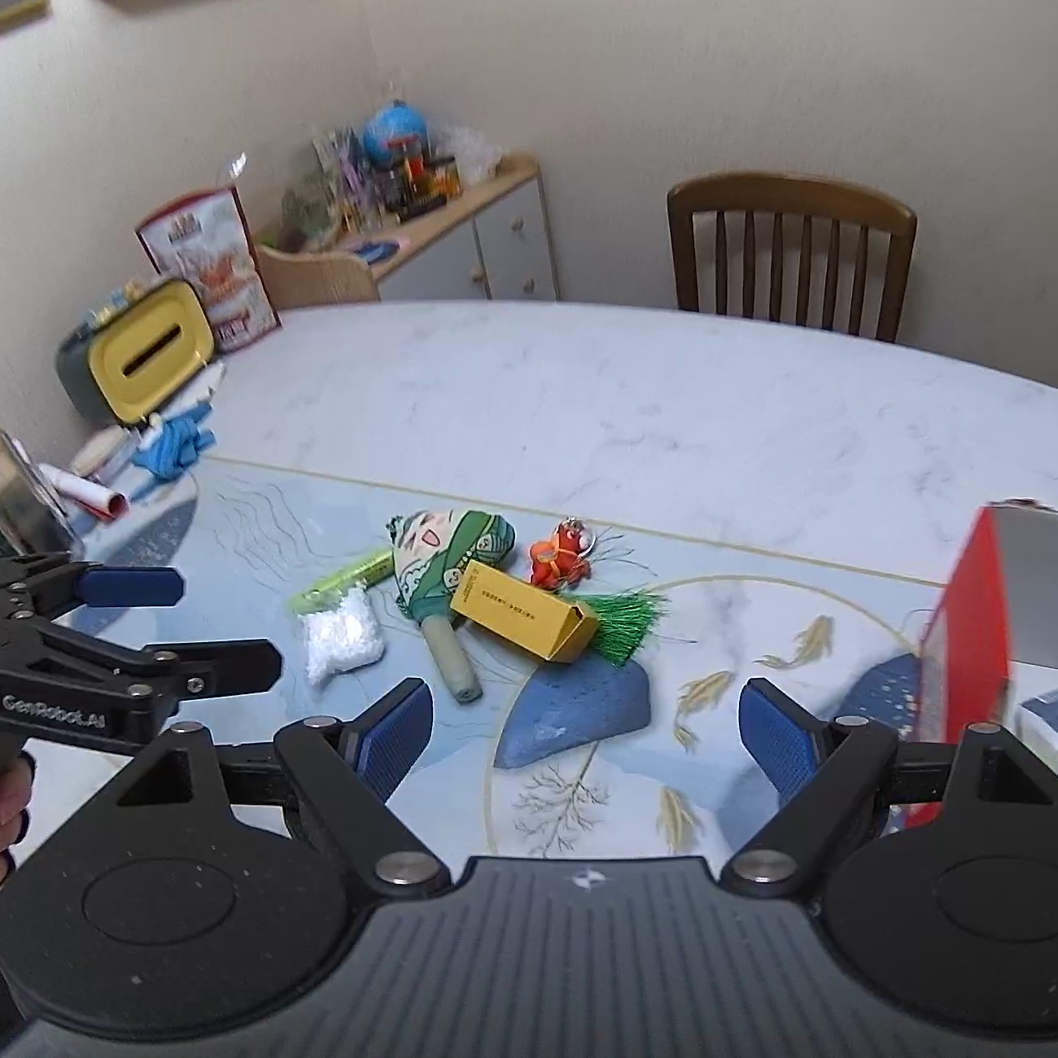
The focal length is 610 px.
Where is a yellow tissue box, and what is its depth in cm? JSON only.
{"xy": [526, 615], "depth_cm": 31.7}
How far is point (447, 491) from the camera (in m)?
0.446
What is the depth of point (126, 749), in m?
0.124
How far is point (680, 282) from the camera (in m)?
1.081
